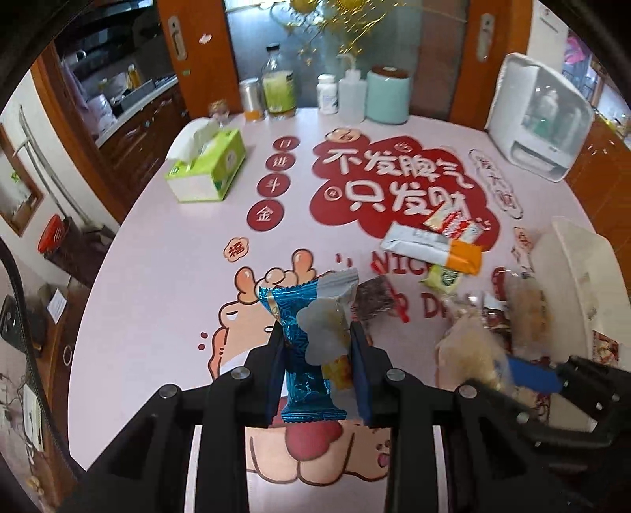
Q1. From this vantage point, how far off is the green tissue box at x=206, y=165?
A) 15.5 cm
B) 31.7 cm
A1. B

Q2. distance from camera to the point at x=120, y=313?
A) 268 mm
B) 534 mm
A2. A

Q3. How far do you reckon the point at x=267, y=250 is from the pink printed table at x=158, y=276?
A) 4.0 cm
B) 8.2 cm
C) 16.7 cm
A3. C

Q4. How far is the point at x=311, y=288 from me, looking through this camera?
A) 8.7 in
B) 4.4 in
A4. B

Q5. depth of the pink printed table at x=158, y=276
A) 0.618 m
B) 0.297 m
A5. B

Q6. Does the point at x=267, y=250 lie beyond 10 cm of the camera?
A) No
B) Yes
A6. B

